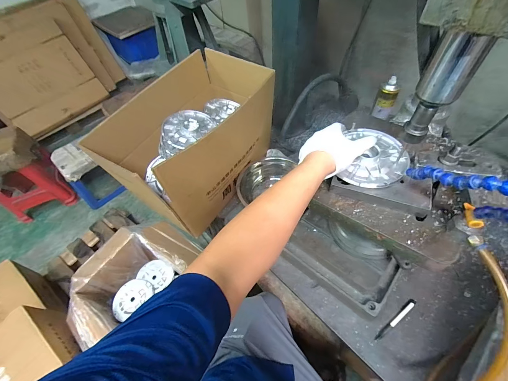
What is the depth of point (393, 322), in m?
0.582
